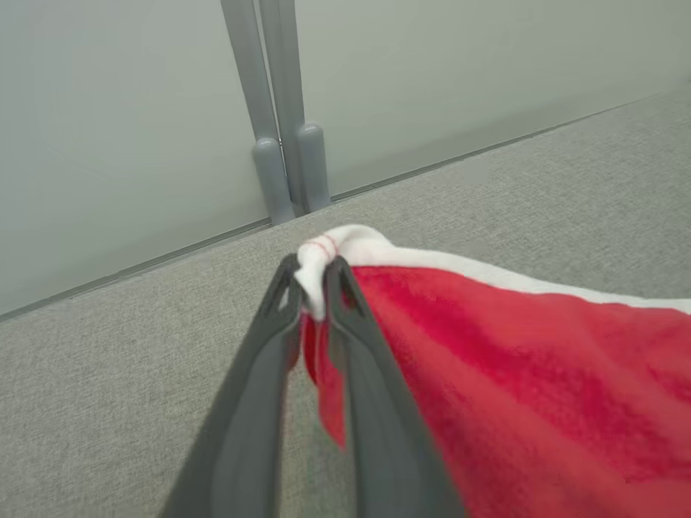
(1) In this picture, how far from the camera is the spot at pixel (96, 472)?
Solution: About 0.141 m
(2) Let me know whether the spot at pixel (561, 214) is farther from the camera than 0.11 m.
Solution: Yes
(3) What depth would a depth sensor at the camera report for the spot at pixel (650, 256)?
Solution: About 0.217 m
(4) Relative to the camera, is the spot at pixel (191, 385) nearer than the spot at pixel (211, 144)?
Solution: Yes
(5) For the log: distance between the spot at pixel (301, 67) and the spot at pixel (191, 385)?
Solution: About 0.375 m
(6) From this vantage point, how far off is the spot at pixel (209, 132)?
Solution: About 0.415 m
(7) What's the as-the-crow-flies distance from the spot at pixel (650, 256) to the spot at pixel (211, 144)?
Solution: About 0.431 m
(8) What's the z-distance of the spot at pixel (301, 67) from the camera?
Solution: About 0.404 m
